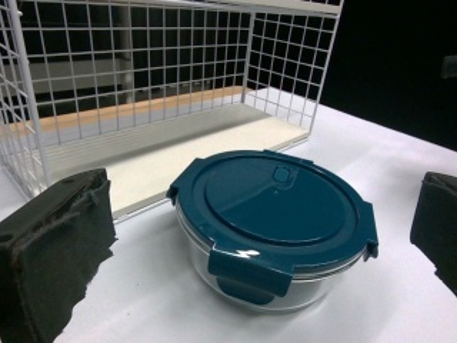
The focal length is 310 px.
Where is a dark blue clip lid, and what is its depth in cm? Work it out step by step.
Pixel: (270, 205)
Edges: (190, 256), (356, 192)
Span in the image = √((356 − 190)² + (256 − 192)²) = 178 px
Real span ≈ 14.3 cm
Depth = focal length × real span ÷ span in the image = 310 × 14.3 ÷ 178 = 24.9 cm
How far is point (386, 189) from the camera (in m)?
0.408
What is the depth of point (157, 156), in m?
0.385
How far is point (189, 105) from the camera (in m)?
0.565
